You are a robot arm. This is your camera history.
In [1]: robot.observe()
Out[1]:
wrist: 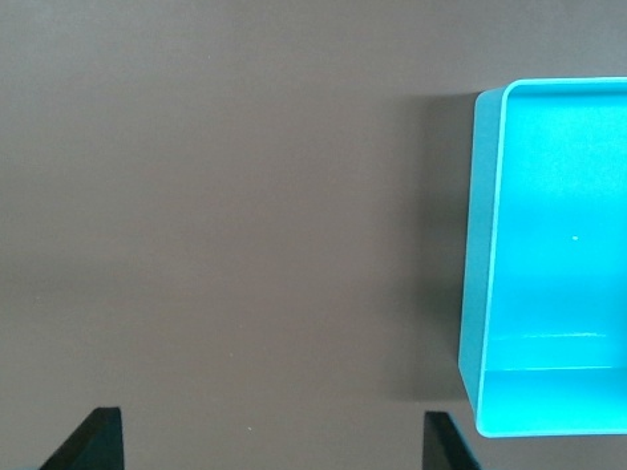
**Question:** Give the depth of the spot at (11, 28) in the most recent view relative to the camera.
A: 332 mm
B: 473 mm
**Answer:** B

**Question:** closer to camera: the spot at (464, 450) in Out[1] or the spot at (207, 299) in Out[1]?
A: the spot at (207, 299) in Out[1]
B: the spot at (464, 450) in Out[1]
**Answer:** B

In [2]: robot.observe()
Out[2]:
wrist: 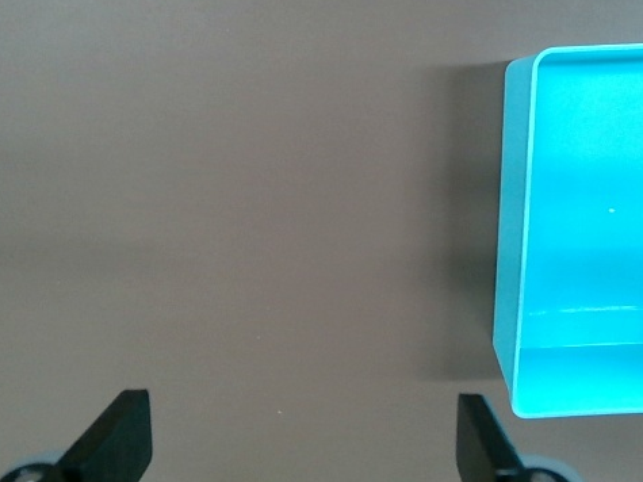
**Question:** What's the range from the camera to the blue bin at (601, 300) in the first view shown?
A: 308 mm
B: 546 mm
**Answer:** B

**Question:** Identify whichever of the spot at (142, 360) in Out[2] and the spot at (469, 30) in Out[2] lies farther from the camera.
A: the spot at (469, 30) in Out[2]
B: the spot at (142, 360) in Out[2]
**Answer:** B

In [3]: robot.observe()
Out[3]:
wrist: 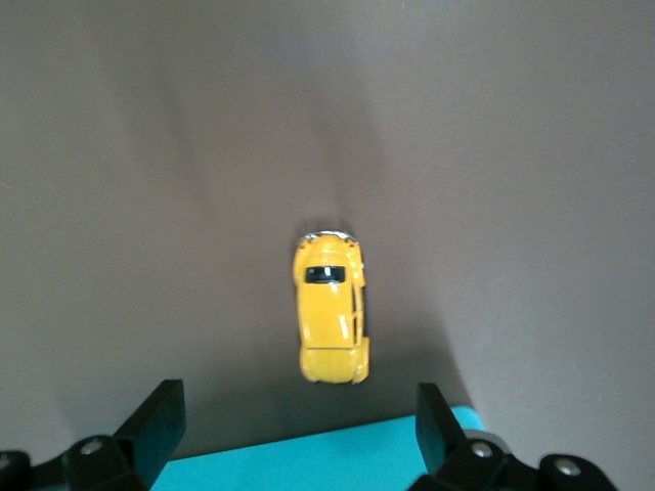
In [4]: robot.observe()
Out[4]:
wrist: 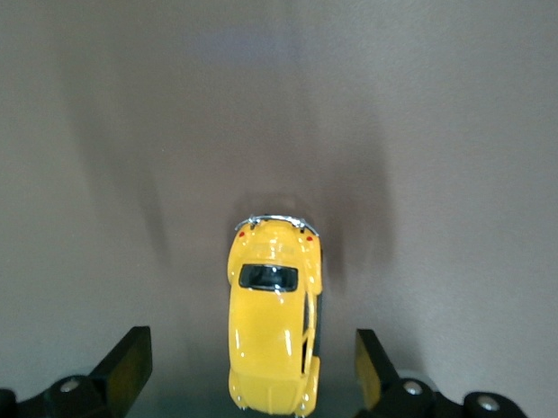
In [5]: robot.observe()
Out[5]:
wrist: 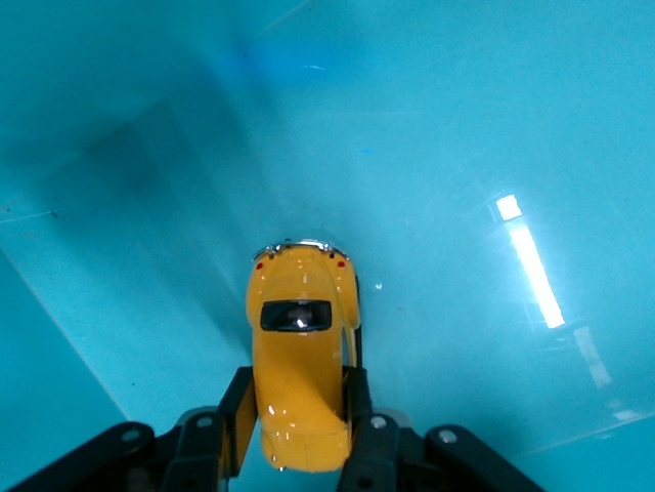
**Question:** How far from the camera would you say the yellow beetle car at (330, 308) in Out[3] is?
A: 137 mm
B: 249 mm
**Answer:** B

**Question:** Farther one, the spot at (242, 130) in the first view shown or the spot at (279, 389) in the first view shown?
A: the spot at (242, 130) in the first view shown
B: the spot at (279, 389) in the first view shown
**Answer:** B

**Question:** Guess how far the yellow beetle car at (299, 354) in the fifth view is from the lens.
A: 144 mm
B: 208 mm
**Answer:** A

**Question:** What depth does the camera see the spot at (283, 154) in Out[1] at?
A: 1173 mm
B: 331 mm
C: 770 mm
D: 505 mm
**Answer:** D

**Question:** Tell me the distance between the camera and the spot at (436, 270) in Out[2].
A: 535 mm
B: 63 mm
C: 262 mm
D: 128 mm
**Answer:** A

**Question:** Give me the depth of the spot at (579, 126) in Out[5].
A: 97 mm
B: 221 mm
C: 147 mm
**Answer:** C

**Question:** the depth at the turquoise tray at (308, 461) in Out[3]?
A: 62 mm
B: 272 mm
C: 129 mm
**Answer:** B

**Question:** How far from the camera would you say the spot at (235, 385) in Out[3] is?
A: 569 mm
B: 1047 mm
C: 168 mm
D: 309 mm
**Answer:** D

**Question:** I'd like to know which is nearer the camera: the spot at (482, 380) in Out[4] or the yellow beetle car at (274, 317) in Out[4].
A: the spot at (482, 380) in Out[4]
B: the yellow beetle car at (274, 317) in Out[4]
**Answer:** B

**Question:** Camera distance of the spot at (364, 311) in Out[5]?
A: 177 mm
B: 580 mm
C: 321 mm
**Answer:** A

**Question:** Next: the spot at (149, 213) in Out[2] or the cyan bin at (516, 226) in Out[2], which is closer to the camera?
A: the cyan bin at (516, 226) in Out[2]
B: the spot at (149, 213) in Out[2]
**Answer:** A

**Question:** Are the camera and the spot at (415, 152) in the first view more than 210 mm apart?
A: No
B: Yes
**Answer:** B

